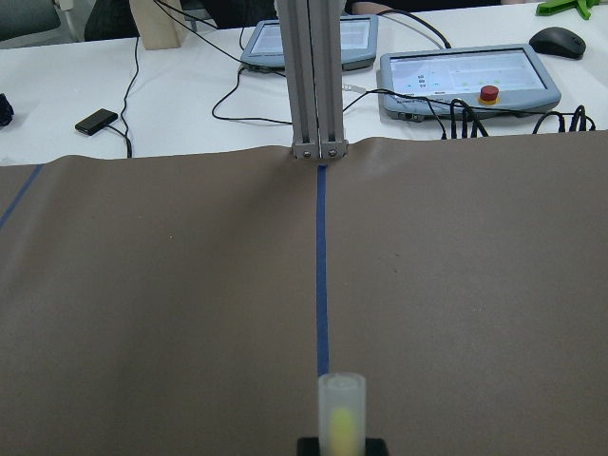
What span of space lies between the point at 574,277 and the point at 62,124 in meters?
0.932

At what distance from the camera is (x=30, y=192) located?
581mm

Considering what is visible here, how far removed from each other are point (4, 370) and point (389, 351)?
34.9 centimetres

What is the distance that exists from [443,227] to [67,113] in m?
0.831

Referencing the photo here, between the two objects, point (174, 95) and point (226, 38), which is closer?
point (174, 95)

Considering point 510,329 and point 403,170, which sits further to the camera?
point 403,170

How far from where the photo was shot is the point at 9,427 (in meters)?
0.362

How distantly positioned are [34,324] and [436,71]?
77.8 centimetres

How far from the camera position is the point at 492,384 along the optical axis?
0.349 m

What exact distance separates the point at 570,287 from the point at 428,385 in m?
0.170

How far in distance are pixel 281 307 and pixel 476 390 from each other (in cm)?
18.1

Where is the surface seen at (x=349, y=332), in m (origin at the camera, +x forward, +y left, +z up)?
(0.393, -0.040, -0.095)

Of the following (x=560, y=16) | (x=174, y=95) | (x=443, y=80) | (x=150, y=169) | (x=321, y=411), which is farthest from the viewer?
(x=560, y=16)

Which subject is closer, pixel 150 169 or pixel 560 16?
pixel 150 169

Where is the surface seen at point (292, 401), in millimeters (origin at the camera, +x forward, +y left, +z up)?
(355, 10, -142)

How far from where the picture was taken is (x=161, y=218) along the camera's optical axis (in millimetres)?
521

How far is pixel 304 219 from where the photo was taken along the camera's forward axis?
49.6 centimetres

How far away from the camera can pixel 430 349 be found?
37.5 centimetres

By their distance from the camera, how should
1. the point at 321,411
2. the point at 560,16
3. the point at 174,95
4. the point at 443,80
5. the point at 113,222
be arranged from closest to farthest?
the point at 321,411 → the point at 113,222 → the point at 443,80 → the point at 174,95 → the point at 560,16

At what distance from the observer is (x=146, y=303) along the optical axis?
437 mm

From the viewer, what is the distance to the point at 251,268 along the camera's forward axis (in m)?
0.455

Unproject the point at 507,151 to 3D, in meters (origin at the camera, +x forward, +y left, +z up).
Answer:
(0.544, -0.253, 0.093)

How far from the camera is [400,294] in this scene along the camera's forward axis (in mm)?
415
